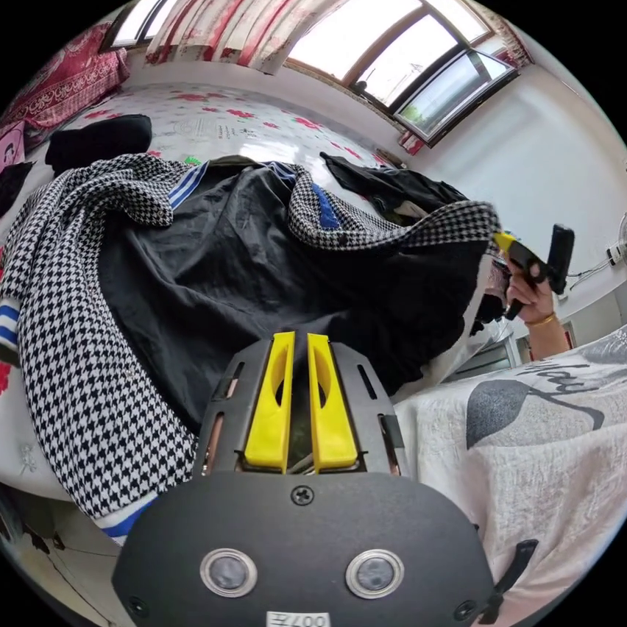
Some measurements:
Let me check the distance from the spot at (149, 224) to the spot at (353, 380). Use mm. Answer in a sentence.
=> My estimate is 366mm.
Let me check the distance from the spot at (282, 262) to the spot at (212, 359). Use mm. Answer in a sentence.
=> My estimate is 167mm.
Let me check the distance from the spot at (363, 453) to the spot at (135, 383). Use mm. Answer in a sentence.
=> My estimate is 222mm.
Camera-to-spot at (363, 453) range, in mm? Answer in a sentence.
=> The camera is 59mm from the spot at (363, 453).
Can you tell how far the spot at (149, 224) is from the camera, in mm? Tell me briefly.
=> 251mm or so.
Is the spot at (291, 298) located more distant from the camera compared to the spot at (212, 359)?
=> yes
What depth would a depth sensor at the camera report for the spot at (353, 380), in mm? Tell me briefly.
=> Close to 88mm.
